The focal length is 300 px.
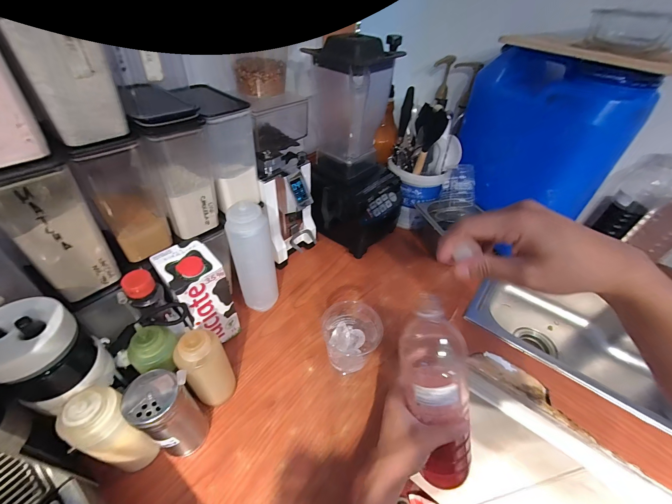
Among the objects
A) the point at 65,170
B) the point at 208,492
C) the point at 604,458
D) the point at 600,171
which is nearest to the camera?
the point at 65,170

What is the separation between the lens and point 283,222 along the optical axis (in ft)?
2.11

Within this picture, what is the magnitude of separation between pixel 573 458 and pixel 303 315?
1.780ft

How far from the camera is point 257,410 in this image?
48.2 centimetres

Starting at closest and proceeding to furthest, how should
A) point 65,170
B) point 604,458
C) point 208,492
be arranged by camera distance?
point 65,170 < point 208,492 < point 604,458

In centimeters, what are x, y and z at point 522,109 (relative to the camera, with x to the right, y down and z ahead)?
(40.2, -30.8, 64.1)

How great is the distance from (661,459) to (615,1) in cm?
84.1

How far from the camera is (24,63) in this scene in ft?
0.90

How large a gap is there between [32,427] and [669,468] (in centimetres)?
88.3

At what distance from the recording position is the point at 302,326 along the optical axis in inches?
23.54

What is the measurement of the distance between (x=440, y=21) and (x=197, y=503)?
1173 mm

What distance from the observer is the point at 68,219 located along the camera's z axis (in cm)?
34.2

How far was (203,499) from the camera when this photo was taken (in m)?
0.40

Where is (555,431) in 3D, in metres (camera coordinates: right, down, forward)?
(0.383, 0.314, 0.518)

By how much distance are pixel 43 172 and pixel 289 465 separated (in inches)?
18.41

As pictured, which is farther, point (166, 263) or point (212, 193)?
point (212, 193)

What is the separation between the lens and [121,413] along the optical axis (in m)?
0.33

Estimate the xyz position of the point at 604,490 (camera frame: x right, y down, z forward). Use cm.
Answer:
(47.2, 42.0, 52.2)

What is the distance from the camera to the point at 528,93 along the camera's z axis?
2.027 feet

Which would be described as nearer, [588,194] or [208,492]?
[208,492]

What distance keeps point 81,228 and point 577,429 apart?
0.78 metres

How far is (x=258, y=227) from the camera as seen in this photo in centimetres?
48.1

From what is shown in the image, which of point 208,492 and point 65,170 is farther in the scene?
point 208,492
